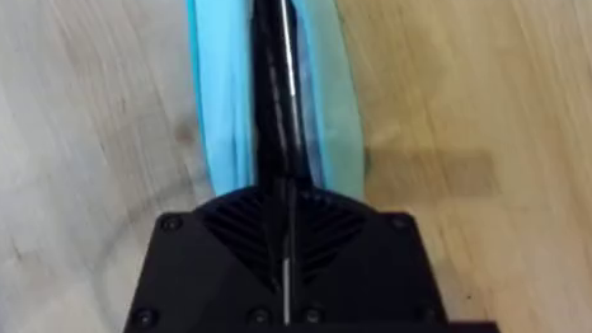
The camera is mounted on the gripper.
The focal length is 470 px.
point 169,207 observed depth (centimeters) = 29
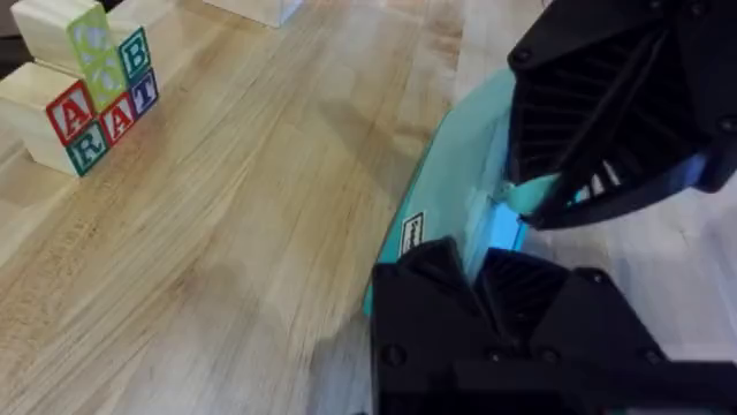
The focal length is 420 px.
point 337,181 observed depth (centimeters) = 31
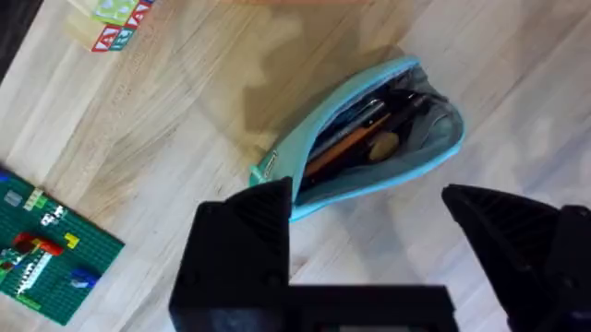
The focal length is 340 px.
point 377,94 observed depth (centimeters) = 34
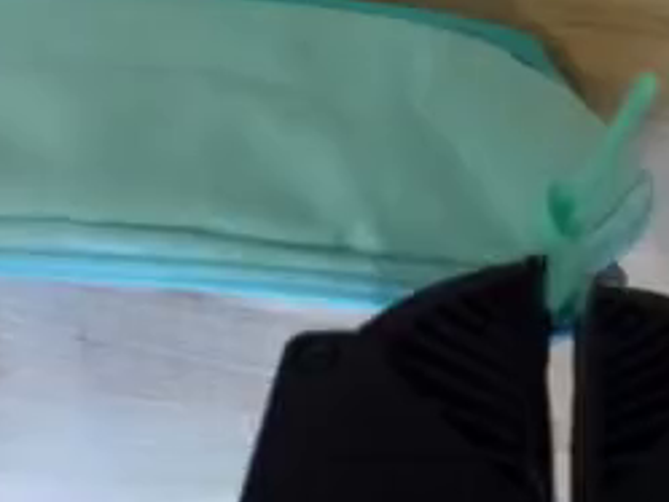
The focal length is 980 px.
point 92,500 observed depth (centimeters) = 40
